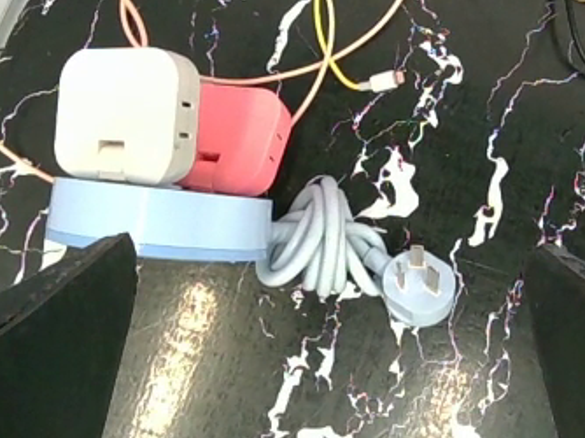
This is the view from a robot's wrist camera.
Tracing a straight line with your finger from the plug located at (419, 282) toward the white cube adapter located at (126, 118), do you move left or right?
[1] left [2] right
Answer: 1
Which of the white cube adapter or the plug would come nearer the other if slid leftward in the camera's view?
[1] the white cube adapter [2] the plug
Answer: 2
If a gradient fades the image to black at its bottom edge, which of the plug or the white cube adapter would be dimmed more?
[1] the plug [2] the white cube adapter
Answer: 1
